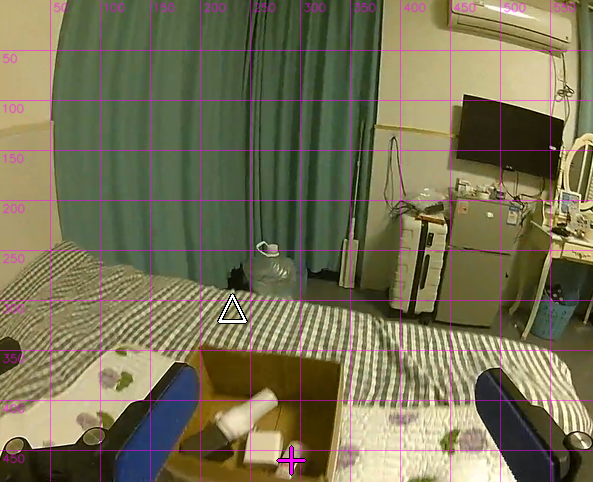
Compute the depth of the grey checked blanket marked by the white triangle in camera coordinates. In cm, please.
70.6
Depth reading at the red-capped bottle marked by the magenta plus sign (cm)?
35.4
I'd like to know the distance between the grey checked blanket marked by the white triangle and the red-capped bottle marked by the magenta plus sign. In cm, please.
39.7
